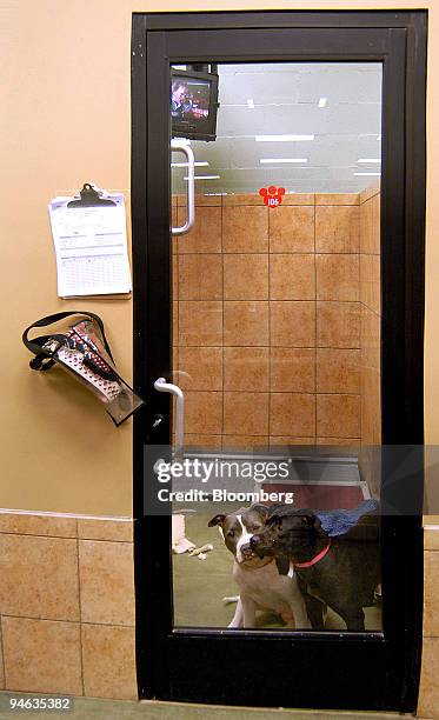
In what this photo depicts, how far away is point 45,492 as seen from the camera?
7.59ft

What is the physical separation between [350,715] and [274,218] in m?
1.58

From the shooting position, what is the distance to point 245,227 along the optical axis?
7.18 feet

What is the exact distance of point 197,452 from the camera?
2260 millimetres

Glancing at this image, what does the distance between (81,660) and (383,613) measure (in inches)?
38.8

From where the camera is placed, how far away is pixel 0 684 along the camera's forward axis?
2.37 metres

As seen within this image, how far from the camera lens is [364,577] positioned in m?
2.27

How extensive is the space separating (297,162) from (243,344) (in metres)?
0.58

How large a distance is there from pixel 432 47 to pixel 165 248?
1.00 m

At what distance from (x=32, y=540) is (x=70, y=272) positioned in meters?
0.88

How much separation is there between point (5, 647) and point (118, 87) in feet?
6.05

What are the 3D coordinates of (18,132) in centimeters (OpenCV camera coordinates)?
(-64, -72, 225)

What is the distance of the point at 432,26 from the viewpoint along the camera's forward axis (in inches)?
83.6

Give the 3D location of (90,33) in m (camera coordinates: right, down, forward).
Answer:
(-0.40, -1.01, 2.20)

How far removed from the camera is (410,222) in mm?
2164

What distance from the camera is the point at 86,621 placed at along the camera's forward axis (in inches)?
90.9

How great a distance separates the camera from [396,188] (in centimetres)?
216

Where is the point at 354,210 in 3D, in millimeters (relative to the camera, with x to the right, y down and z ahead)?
(409, -454, 2152)
